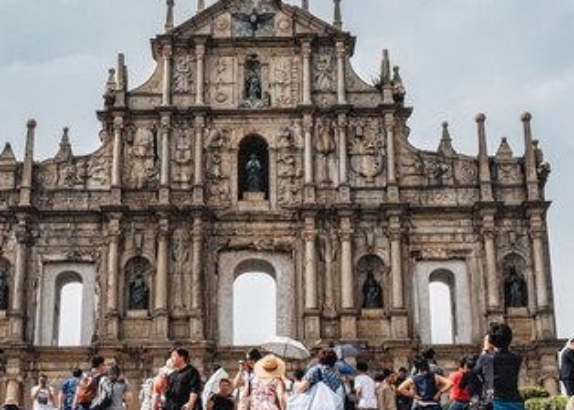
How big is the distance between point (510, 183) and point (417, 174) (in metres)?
2.76

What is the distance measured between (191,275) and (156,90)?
636cm

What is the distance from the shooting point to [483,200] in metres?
31.1

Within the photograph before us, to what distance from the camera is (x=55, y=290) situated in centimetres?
3112

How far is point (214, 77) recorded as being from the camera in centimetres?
3347

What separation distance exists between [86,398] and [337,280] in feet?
52.7

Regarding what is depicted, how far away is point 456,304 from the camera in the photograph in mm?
30744

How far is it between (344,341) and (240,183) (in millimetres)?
6134

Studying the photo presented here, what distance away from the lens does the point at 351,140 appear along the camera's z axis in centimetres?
3248

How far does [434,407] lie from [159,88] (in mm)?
20463

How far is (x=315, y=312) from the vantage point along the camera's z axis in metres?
29.8

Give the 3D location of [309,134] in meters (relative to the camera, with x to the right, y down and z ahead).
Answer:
(0.69, -2.14, 32.20)

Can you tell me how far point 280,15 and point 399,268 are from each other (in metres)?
9.47

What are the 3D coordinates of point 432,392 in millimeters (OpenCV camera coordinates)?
(2040, 2633, 14942)

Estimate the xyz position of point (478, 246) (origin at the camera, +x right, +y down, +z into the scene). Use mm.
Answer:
(5576, 1201, 31115)

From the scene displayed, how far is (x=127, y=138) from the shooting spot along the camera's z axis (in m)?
32.5

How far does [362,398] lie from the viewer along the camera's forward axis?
17.6 m

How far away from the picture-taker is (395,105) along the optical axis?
3265cm
